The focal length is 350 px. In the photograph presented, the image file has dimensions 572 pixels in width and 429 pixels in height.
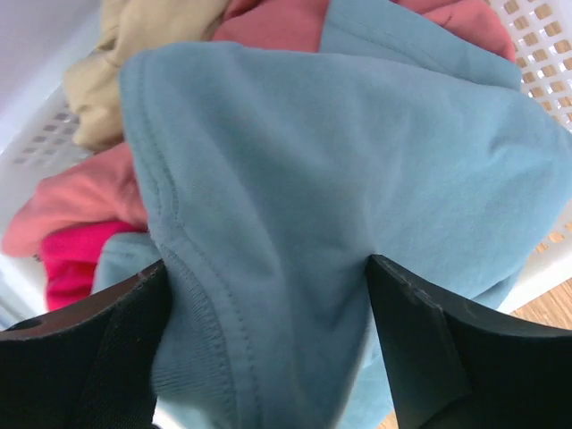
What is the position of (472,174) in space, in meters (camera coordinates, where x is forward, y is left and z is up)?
(0.160, -0.085, 0.019)

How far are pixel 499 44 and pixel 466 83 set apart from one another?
36mm

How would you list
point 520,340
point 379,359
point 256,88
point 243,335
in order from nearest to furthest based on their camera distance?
point 520,340
point 243,335
point 256,88
point 379,359

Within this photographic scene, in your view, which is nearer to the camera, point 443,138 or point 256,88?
point 256,88

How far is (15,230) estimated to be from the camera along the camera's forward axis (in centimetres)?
18.2

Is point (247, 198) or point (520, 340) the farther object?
point (247, 198)

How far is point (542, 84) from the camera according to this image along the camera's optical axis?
0.662ft

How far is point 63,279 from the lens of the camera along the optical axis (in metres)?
0.18

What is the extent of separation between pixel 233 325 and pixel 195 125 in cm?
6.5

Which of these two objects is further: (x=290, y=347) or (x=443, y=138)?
(x=443, y=138)

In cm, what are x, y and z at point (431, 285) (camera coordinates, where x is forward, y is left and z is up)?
(10.6, -4.4, -2.1)

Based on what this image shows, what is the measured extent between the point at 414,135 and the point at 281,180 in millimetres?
62

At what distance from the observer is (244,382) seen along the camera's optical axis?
0.336 feet

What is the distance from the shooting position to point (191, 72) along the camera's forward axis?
118 mm

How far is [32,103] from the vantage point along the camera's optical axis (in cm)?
19.6

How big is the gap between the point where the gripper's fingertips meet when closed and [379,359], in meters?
0.08

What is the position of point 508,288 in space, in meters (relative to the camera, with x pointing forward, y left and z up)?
(0.184, -0.117, -0.038)

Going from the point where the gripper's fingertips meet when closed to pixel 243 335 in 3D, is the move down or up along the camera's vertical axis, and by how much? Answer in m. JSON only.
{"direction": "down", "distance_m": 0.017}

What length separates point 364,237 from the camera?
13.4 cm

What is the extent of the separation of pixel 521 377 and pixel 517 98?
6.11 inches

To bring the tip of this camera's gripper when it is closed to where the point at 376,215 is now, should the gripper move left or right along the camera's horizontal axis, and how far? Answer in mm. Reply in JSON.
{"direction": "right", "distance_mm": 40}

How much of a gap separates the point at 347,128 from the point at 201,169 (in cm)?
5.8

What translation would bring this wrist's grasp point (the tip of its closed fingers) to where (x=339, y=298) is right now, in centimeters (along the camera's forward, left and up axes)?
(-2.0, -2.3, -1.2)

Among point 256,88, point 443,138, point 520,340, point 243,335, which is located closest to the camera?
point 520,340

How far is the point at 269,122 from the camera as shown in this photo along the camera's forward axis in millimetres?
124

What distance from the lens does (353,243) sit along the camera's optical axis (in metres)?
0.13

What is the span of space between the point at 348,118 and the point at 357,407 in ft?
0.49
